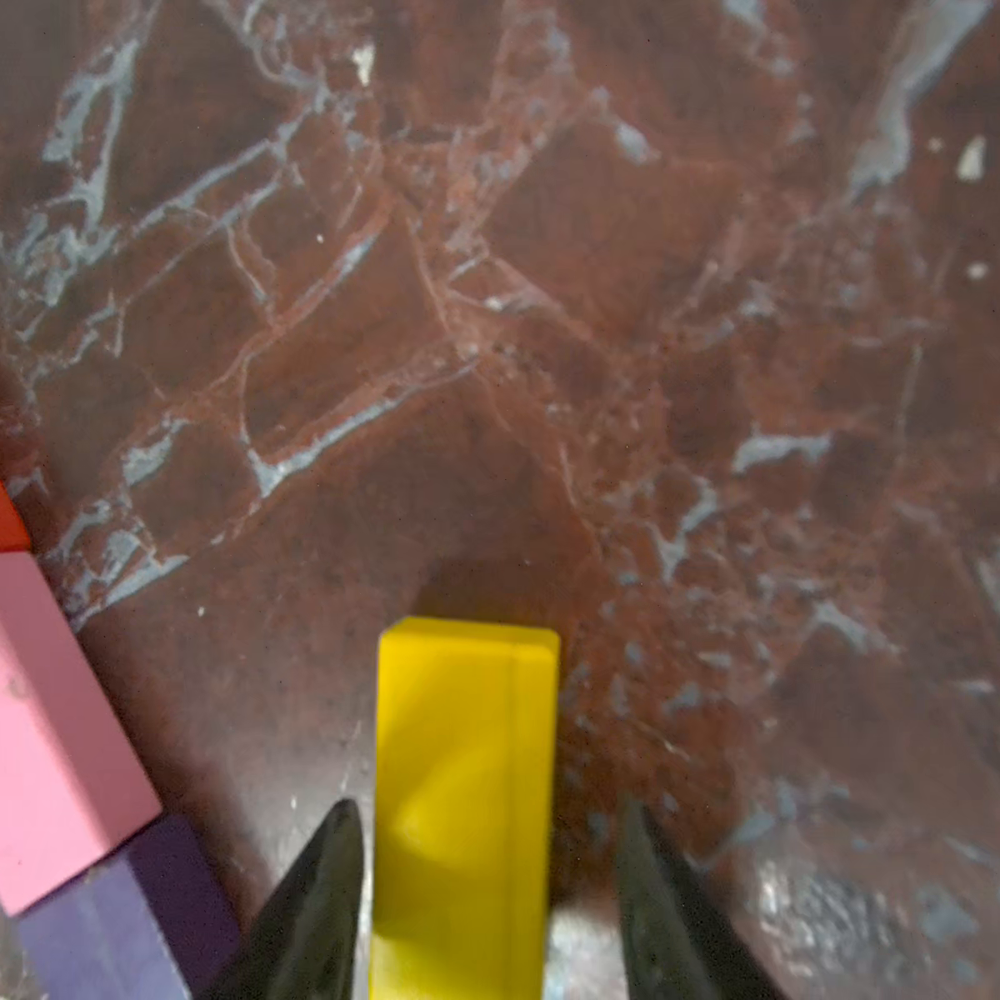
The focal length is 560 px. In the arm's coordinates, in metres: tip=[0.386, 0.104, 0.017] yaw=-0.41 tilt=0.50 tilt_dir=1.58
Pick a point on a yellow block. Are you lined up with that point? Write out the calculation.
Yellow block: at (464, 796)
Going straight down, the gripper lands at: (488, 823)
Gap right in the image: about -0.002 m
Gap up in the image: about 0.008 m
Image right, in the arm's axes = (cos(yaw), sin(yaw)) = (cos(-0.41), sin(-0.41)) = (0.917, -0.399)
Image up, in the arm's axes = (-sin(yaw), cos(yaw)) = (0.399, 0.917)
Move = gap right * image right + gap up * image up = -0.002 * (0.917, -0.399) + 0.008 * (0.399, 0.917) = (0.001, 0.008) m
Target = tip + move = (0.386, 0.104) + (0.001, 0.008) = (0.387, 0.112) m
Length of the move = sqrt(0.001^2 + 0.008^2) = 0.008 m
Lined up (within 0.02 m)? 0.008 < 0.02, so yes
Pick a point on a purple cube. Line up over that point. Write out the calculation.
Purple cube: at (119, 928)
Going straight down, the gripper lands at: (488, 823)
Gap right in the image: about -0.068 m
Gap up in the image: about -0.023 m
Image right, in the arm's axes = (cos(yaw), sin(yaw)) = (cos(-0.41), sin(-0.41)) = (0.917, -0.399)
Image up, in the arm's axes = (-sin(yaw), cos(yaw)) = (0.399, 0.917)
Move = gap right * image right + gap up * image up = -0.068 * (0.917, -0.399) + (-0.023) * (0.399, 0.917) = (-0.072, 0.006) m
Target = tip + move = (0.386, 0.104) + (-0.072, 0.006) = (0.314, 0.110) m
Length of the move = sqrt((-0.072)^2 + 0.006^2) = 0.072 m
Lined up to begin with (within 0.02 m)? 0.072 >= 0.02, so no
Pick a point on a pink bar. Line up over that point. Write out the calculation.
Pink bar: at (15, 726)
Going straight down, the gripper lands at: (488, 823)
Gap right in the image: about -0.091 m
Gap up in the image: about 0.011 m
Image right, in the arm's axes = (cos(yaw), sin(yaw)) = (cos(-0.41), sin(-0.41)) = (0.917, -0.399)
Image up, in the arm's axes = (-sin(yaw), cos(yaw)) = (0.399, 0.917)
Move = gap right * image right + gap up * image up = -0.091 * (0.917, -0.399) + 0.011 * (0.399, 0.917) = (-0.079, 0.046) m
Target = tip + move = (0.386, 0.104) + (-0.079, 0.046) = (0.307, 0.150) m
Length of the move = sqrt((-0.079)^2 + 0.046^2) = 0.091 m
Lined up to begin with (within 0.02 m)? 0.091 >= 0.02, so no
